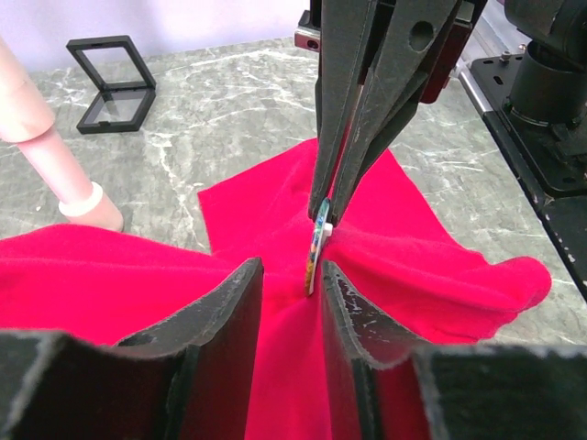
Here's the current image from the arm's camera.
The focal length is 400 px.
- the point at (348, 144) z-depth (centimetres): 15.6
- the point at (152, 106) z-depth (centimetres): 46.4
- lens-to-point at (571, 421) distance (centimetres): 2.9
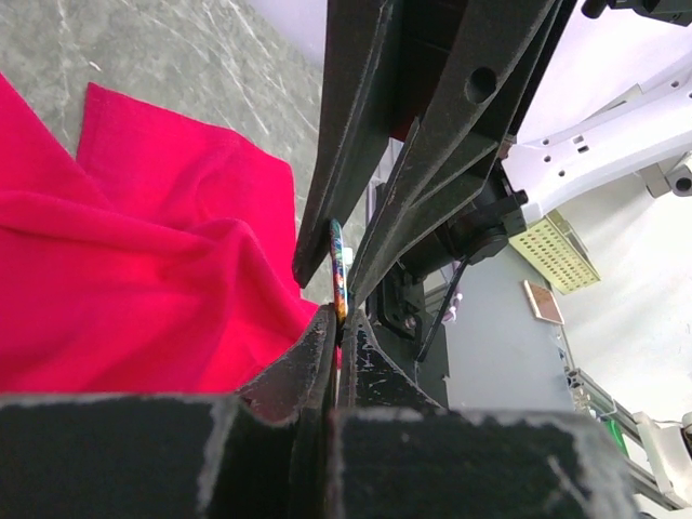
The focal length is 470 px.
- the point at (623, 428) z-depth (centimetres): 87.5
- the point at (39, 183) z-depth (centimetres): 24.9
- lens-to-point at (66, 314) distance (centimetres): 22.0
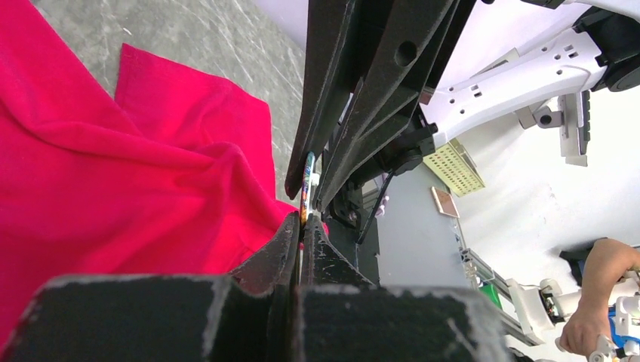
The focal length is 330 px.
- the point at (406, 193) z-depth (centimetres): 69.2
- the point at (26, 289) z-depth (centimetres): 17.6
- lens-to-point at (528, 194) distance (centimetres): 142.4
